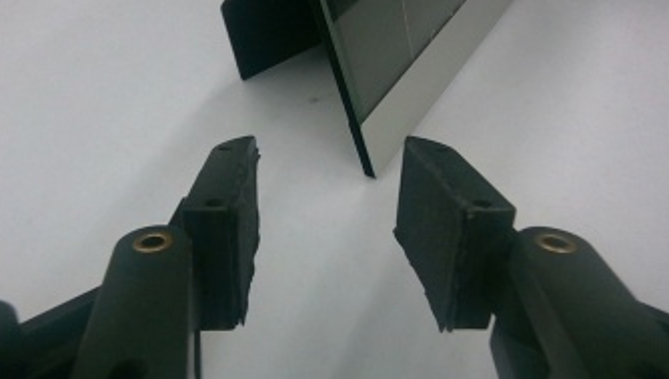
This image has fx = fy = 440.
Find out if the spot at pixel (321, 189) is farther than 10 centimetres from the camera yep
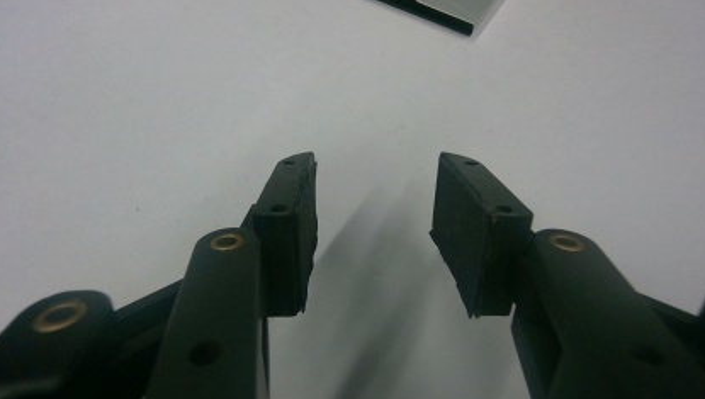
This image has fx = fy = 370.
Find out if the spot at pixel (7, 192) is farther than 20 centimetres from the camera nope
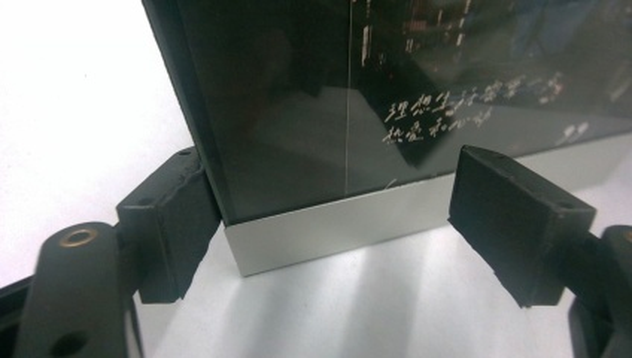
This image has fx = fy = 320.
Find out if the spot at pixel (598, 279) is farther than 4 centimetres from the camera yep
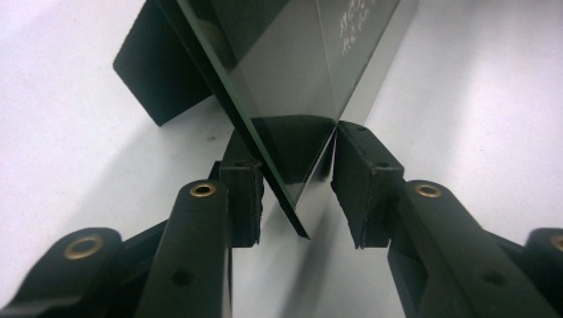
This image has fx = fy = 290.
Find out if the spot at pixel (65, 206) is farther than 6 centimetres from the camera yep
